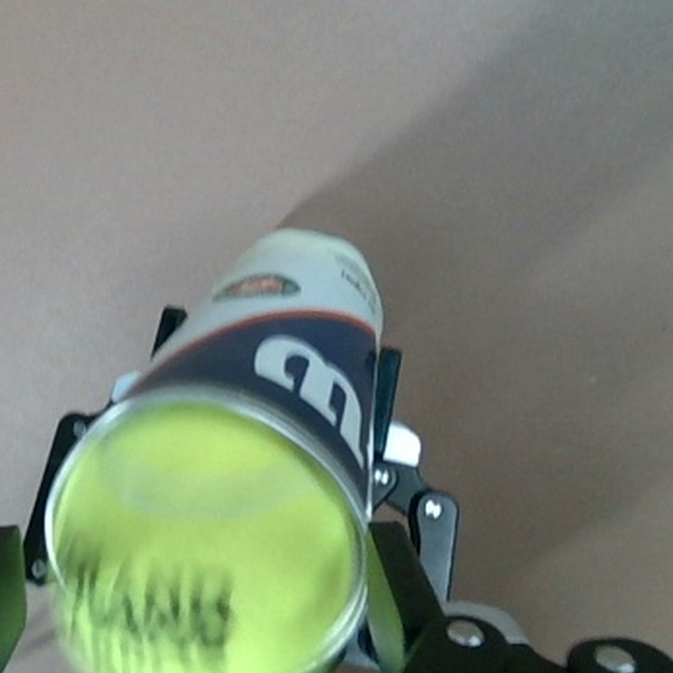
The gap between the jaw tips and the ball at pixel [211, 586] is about 3.6 cm.
